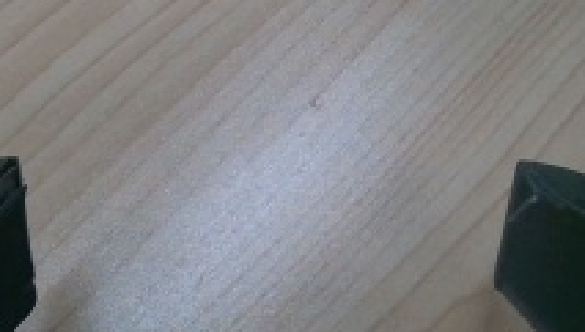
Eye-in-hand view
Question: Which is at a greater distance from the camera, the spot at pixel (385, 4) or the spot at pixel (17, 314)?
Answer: The spot at pixel (385, 4).

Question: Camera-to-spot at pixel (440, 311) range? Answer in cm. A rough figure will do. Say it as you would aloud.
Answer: Twelve centimetres.

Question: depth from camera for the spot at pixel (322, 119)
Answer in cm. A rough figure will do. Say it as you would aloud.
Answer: Fourteen centimetres.

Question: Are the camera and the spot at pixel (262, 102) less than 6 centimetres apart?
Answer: No.

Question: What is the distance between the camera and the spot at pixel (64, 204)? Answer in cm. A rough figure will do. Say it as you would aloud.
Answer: Twelve centimetres.

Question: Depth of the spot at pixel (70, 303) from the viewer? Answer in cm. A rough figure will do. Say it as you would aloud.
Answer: Eleven centimetres.

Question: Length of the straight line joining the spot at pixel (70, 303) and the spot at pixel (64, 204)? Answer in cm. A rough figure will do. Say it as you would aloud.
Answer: Two centimetres.

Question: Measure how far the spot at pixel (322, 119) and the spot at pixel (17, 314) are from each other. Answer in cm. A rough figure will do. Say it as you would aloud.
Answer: Eight centimetres.

